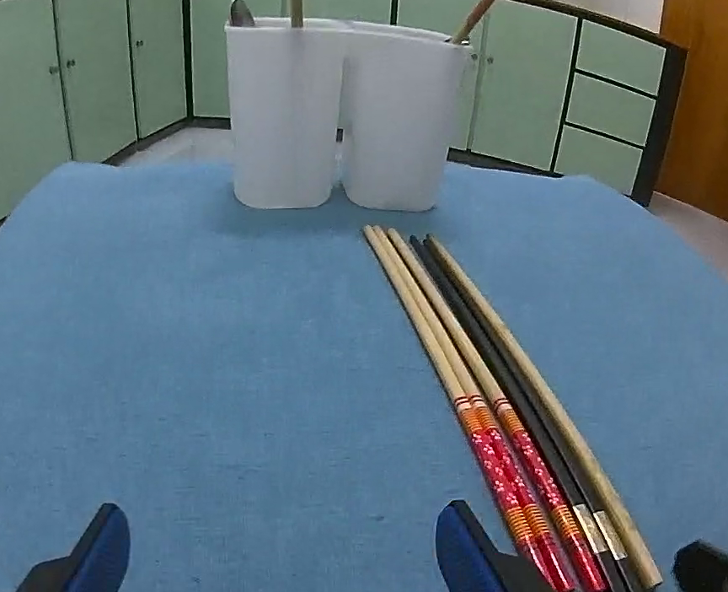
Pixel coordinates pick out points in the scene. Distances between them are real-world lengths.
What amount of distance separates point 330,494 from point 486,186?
13.12 inches

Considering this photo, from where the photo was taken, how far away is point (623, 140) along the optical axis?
1.873 m

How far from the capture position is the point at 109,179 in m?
0.371

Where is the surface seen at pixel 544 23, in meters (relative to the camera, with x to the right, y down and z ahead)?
(0.731, -1.069, 1.726)

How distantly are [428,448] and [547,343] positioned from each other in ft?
0.330

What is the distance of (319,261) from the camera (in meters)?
0.285

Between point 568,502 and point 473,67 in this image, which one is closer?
point 568,502

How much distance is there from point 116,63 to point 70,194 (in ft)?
5.461

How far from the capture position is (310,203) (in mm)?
340

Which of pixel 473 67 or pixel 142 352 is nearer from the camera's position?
pixel 142 352

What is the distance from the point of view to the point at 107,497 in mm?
145

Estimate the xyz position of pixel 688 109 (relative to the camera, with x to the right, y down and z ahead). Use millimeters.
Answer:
(1697, -1009, 2157)

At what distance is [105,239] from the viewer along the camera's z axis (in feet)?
0.948

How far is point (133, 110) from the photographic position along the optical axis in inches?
72.10

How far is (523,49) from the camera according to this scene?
1807 millimetres

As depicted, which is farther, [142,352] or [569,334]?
[569,334]

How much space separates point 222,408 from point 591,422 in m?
0.157

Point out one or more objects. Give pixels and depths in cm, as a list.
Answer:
- white two-compartment holder (339, 115): 31.2 cm
- chopsticks (502, 406): 20.1 cm
